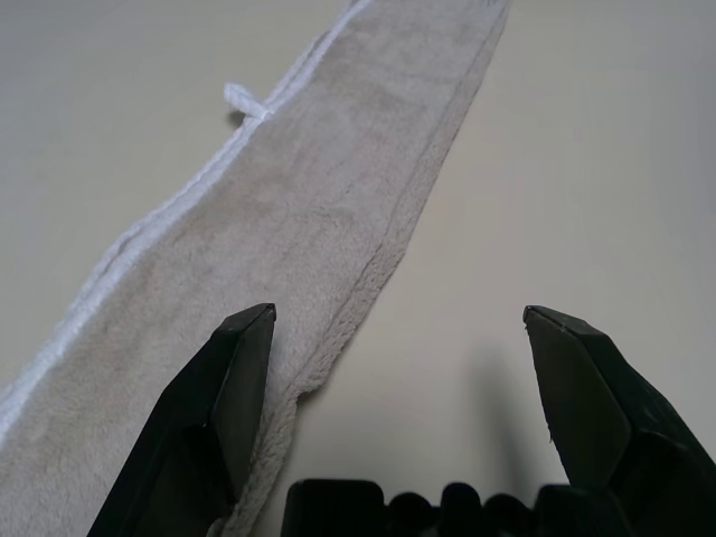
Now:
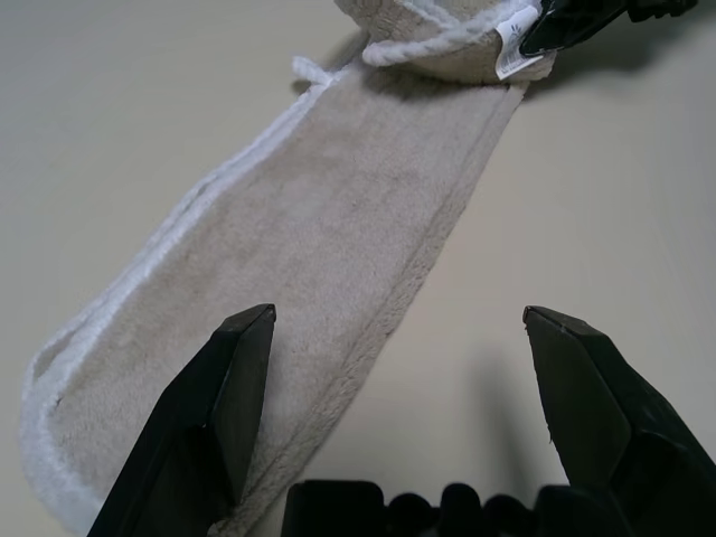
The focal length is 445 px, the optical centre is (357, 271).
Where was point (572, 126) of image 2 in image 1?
[519, 148]
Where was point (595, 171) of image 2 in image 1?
[542, 198]
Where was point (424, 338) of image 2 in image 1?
[363, 394]
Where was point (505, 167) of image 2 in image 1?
[450, 196]
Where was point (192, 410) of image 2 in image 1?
on the gripper
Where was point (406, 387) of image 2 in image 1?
[343, 451]
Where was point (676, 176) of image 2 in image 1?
[622, 200]
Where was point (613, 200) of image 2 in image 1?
[559, 230]
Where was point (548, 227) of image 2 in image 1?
[493, 263]
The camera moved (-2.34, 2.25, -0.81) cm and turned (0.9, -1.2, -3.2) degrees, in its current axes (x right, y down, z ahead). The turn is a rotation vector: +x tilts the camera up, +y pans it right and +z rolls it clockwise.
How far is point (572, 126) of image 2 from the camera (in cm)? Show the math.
Match in image 1: (519, 148)
Lens distortion: small
Corrected for the turn = (519, 148) rotated by (-0.9, 1.2, 3.2) degrees = (535, 164)
Shift in y = 164 − 126 = 38 px
Pixels from centre = 164 − 271 = -107 px
Depth = (focal length × move down − pixels from centre × move ahead) / shift = (445 × 2.25 − (-107) × (-0.81)) / 38 = (1001.25 − 86.67) / 38 = 914.58 / 38 = 24.1 cm
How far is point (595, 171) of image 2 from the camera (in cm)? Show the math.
Match in image 1: (542, 198)
Lens distortion: small
Corrected for the turn = (542, 198) rotated by (-0.9, 1.2, 3.2) degrees = (556, 215)
Shift in y = 215 − 171 = 44 px
Pixels from centre = 215 − 271 = -56 px
Depth = (focal length × move down − pixels from centre × move ahead) / shift = (445 × 2.25 − (-56) × (-0.81)) / 44 = (1001.25 − 45.36) / 44 = 955.89 / 44 = 21.7 cm
